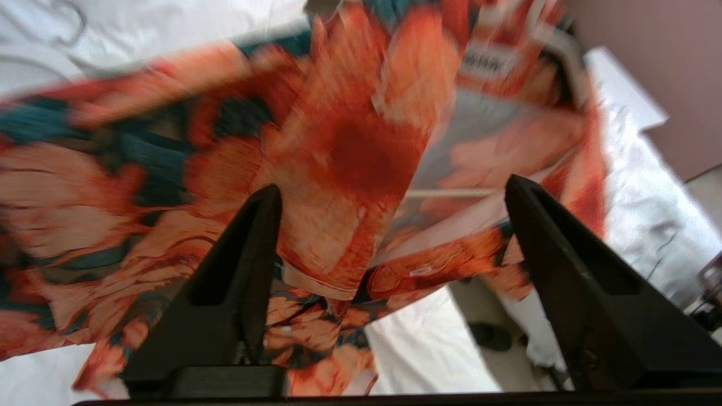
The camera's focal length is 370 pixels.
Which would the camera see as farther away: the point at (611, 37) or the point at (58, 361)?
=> The point at (611, 37)
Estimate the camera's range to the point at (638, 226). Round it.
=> 1.2 meters
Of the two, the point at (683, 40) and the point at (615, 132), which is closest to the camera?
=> The point at (615, 132)
